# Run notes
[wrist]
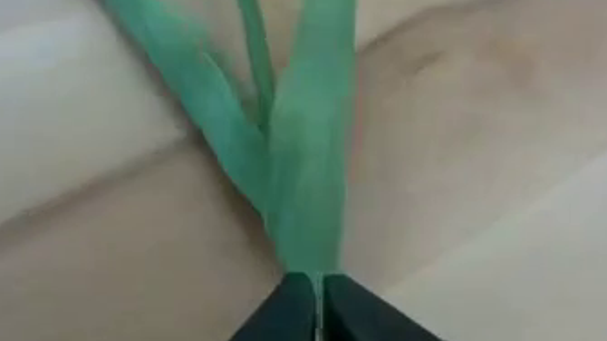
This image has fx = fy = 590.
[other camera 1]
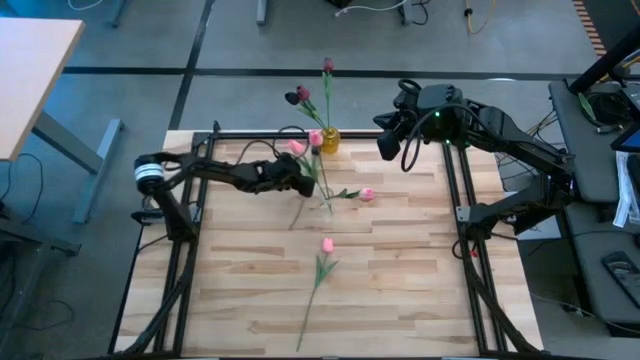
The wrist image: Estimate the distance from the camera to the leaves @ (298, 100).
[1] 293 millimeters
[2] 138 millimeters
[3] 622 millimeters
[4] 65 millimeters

2

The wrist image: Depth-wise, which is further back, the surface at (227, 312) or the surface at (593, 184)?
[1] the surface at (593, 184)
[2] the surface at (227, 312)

1

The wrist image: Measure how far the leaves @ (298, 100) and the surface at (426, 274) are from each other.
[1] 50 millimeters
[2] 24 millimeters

1

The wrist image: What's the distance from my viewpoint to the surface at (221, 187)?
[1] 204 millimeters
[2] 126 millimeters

2

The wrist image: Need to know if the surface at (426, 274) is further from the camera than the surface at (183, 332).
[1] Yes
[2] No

1

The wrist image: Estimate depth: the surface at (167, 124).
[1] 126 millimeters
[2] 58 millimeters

1

